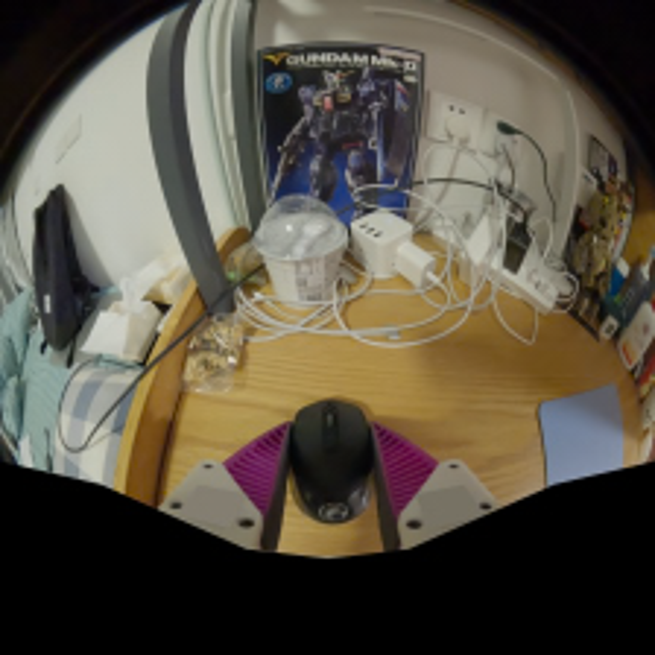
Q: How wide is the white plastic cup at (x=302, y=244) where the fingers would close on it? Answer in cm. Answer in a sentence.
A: In reality, the white plastic cup at (x=302, y=244) is 8 centimetres wide.
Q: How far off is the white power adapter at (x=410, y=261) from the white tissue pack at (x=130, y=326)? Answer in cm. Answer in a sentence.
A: The 3D distance between the white tissue pack at (x=130, y=326) and the white power adapter at (x=410, y=261) comes to 43 centimetres.
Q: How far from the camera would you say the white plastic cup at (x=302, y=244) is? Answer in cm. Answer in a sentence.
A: The white plastic cup at (x=302, y=244) lies at roughly 23 centimetres from the camera.
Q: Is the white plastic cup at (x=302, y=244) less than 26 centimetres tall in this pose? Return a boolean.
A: True
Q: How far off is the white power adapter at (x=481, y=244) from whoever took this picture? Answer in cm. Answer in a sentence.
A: The photo places the white power adapter at (x=481, y=244) at a depth of 25 centimetres.
